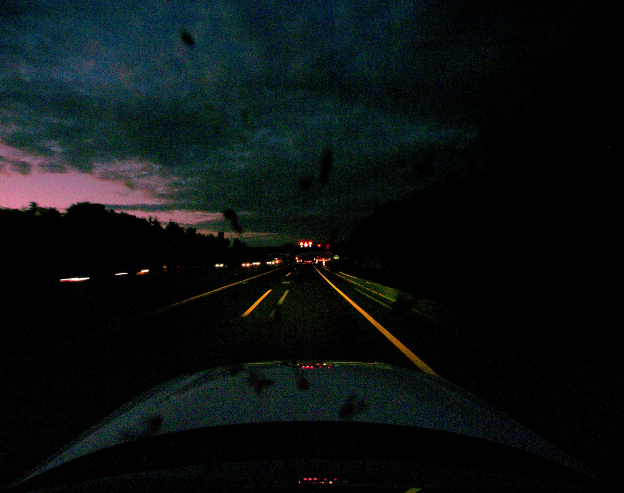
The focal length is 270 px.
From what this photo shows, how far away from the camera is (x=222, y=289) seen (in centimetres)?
1429

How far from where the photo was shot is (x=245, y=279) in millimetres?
21421

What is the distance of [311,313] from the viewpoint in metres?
7.51

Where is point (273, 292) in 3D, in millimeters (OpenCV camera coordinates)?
(-1836, 2168, 12684)

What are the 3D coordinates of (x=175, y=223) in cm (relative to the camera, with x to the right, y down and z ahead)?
(-3933, -650, 7593)

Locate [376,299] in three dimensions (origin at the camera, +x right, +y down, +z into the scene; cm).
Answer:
(238, 194, 1006)

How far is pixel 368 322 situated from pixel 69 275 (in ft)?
147

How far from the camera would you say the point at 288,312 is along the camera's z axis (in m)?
7.64

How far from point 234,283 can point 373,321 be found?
44.2 ft

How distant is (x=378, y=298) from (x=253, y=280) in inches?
459

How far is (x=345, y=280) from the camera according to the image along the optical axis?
18662 mm

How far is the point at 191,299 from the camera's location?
10.6 metres

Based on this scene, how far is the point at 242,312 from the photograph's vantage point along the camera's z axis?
7.81m

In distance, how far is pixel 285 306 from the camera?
8.75m

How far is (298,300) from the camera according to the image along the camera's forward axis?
9908mm
